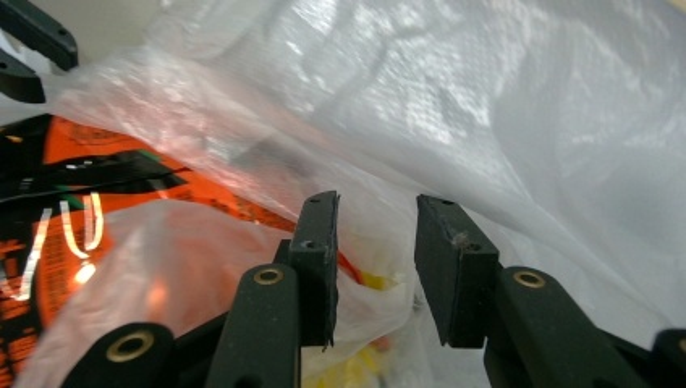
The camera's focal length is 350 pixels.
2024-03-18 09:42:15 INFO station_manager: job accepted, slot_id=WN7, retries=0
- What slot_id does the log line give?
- WN7
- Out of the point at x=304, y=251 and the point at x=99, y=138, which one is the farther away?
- The point at x=99, y=138.
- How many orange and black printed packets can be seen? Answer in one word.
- One
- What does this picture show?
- A close-up from a robot's gripper shows its black fingers over crumpled translucent plastic, with a shiny orange and black packet on the left.
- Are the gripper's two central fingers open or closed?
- Open, with a gap between them
